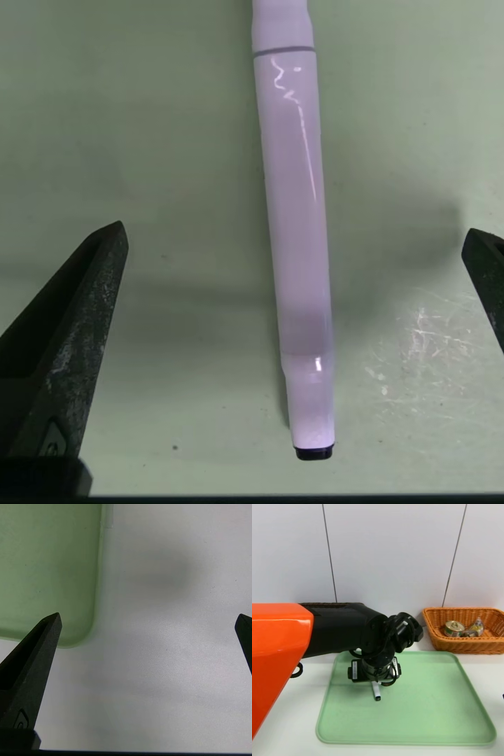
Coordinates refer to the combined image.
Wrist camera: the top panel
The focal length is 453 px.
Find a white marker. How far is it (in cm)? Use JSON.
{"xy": [295, 210], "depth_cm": 12.1}
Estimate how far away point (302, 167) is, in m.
0.119
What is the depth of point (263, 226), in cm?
13.6
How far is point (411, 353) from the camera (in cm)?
14.4
